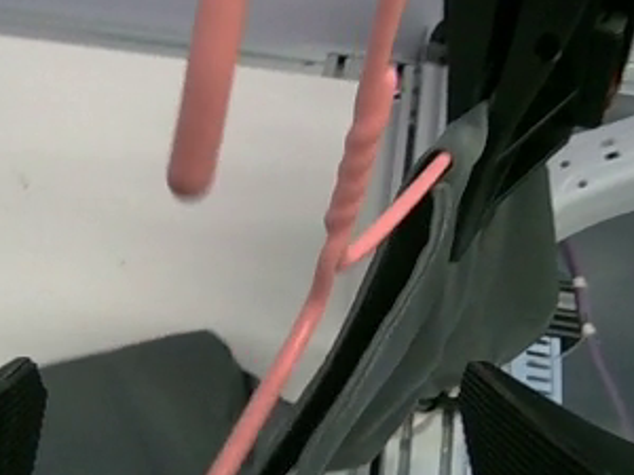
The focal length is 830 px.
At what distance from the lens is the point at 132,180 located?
0.726 meters

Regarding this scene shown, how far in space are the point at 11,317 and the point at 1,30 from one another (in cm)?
35.6

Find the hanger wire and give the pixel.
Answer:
(267, 397)

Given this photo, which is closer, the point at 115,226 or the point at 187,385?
the point at 187,385

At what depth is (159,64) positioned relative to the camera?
805 mm

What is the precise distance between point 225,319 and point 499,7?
42.1cm

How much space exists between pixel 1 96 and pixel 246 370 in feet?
1.213

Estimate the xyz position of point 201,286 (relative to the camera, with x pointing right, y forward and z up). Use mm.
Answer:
(-95, 672, -40)

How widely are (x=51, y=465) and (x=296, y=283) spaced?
0.239m

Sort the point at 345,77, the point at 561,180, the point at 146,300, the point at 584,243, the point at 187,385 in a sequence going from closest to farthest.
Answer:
1. the point at 561,180
2. the point at 187,385
3. the point at 146,300
4. the point at 584,243
5. the point at 345,77

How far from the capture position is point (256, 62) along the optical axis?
839 mm

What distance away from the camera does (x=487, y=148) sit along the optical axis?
0.298 metres

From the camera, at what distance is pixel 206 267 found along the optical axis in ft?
2.240

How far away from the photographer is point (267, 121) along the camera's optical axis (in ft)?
2.539

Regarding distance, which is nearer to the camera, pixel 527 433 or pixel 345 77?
pixel 527 433

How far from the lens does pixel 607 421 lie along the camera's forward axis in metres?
0.629

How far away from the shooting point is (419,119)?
2.596 feet

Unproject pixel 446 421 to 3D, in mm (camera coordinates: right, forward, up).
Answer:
(97, 622, -139)
